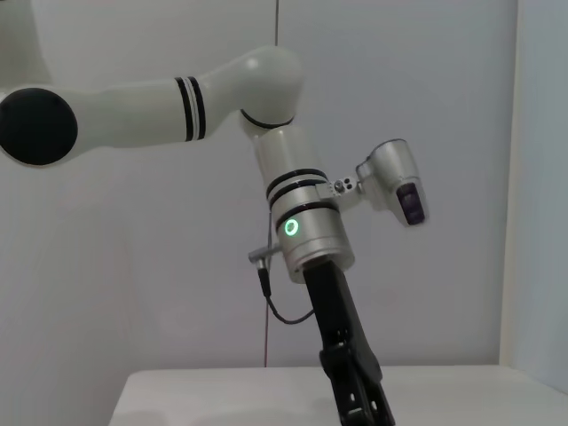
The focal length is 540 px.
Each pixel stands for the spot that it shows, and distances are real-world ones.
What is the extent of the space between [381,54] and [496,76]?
178mm

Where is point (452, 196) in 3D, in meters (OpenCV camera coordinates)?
(0.239, -0.027, 0.795)

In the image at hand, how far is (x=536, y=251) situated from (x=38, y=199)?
0.673 meters

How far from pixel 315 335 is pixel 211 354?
0.492 ft

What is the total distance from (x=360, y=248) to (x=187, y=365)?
0.295 metres

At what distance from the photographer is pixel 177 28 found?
0.715 m

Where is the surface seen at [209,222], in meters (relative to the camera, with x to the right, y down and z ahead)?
(-0.112, 0.011, 0.744)

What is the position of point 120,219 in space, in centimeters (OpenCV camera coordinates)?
(-22.8, 0.7, 72.5)

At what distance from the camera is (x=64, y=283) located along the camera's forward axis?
2.356ft

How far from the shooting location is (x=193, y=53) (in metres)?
0.721

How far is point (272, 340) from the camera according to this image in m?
0.771

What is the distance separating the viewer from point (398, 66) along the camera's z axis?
2.515 feet

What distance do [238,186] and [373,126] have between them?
8.31 inches

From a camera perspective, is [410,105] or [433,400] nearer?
[433,400]

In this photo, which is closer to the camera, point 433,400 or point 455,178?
point 433,400

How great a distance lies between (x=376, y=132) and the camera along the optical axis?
770mm

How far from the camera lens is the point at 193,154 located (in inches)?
28.86

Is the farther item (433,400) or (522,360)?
(522,360)

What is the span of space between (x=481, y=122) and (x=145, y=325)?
561 mm

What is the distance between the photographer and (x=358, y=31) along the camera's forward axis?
0.753 meters

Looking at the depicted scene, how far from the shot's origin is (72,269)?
28.30 inches
